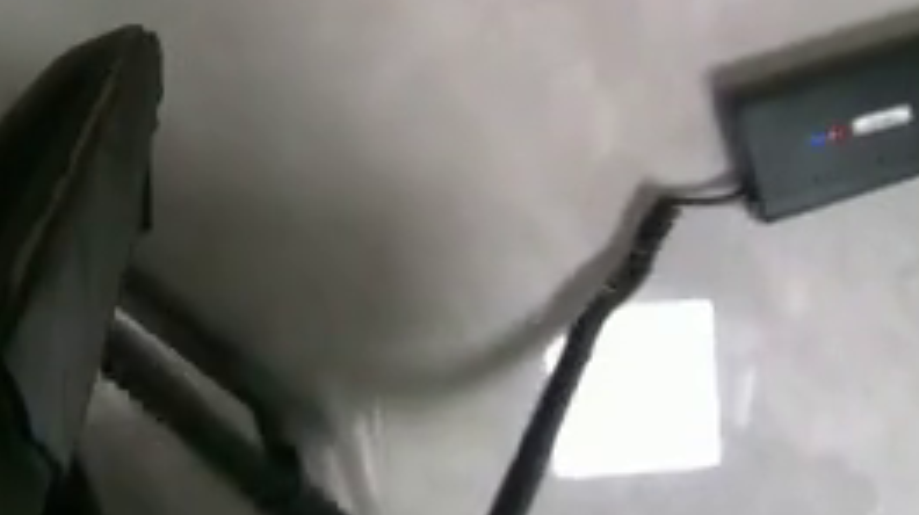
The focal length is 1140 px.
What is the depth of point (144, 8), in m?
0.81
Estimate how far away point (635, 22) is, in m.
0.82
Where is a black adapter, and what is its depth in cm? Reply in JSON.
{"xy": [847, 120], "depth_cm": 79.7}
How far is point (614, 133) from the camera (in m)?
0.82
